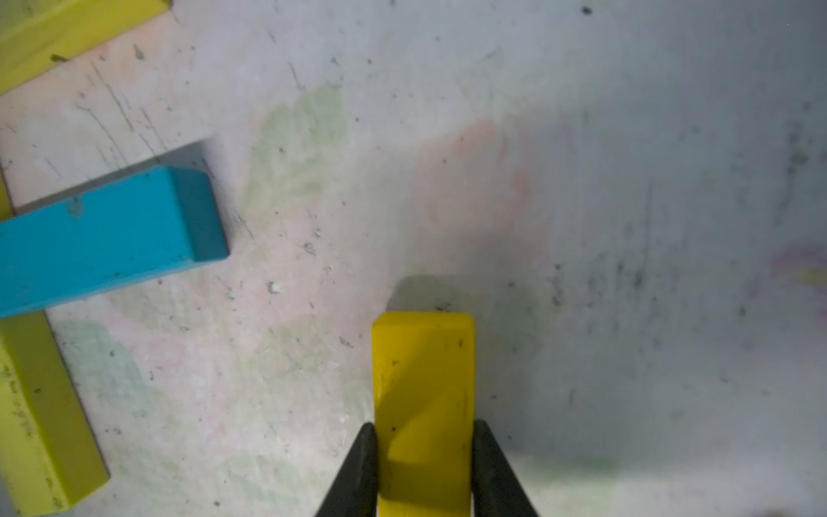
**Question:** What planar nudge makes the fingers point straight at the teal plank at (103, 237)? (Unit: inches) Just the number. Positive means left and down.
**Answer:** 4.1, -2.1

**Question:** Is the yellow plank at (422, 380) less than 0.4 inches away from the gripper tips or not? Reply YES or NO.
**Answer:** NO

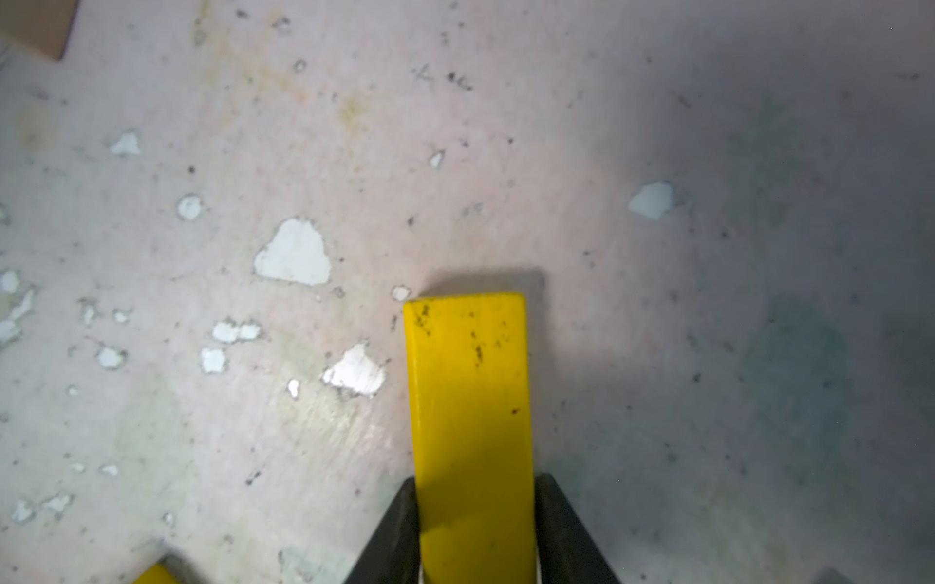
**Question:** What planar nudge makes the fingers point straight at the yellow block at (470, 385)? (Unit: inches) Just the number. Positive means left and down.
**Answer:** 0.0, -1.4

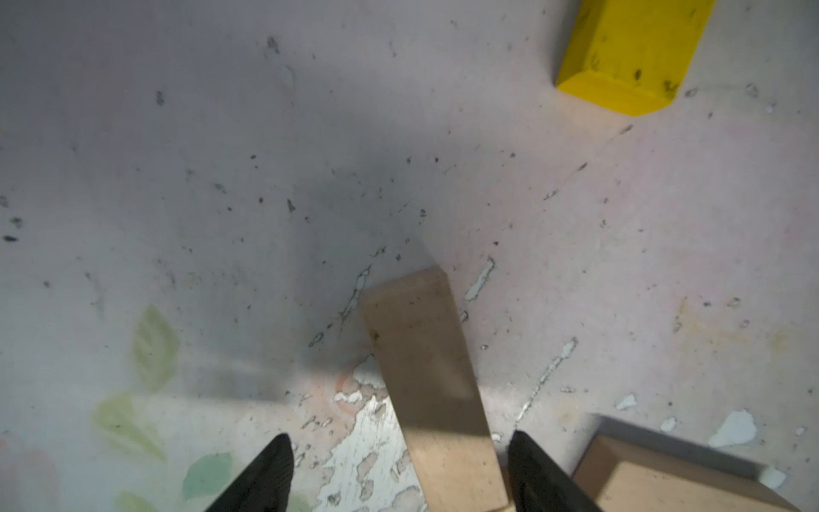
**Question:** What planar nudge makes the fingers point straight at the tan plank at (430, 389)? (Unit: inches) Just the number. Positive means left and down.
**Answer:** -0.4, -0.5

